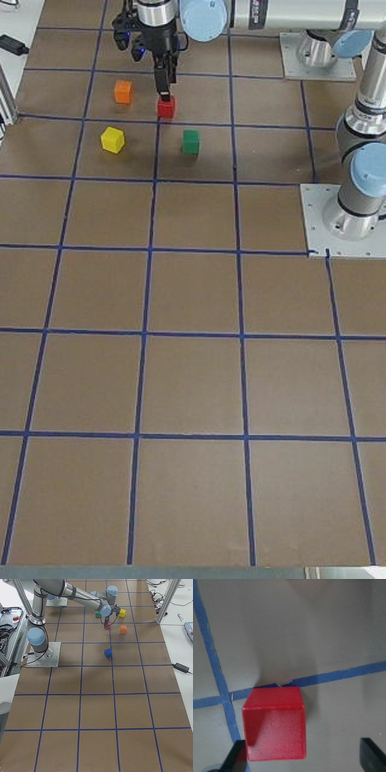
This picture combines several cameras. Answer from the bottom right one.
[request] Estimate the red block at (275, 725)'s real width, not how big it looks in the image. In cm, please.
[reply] 4.9 cm
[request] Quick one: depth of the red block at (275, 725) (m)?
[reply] 0.148 m
